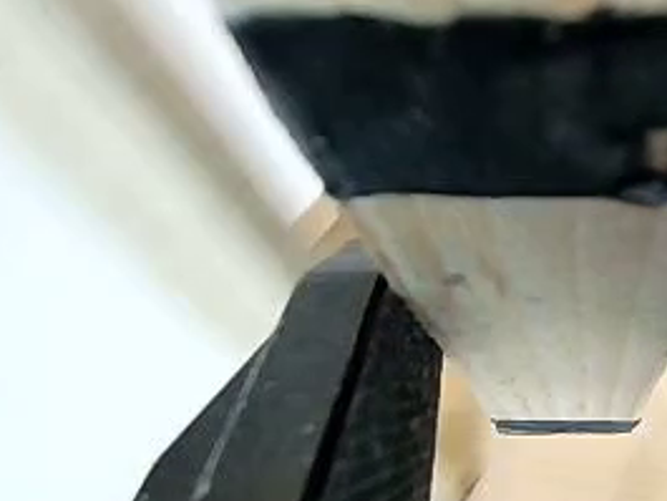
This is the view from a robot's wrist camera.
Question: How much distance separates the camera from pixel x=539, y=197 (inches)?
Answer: Looks like 2.0 inches.

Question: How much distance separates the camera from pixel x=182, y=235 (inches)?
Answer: Looks like 7.4 inches.

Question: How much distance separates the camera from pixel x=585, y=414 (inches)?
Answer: Looks like 3.9 inches.

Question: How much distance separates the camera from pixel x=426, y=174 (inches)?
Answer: Looks like 2.0 inches.

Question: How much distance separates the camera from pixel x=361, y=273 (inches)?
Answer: Looks like 3.1 inches.

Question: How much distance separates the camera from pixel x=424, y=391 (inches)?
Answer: Looks like 3.3 inches.

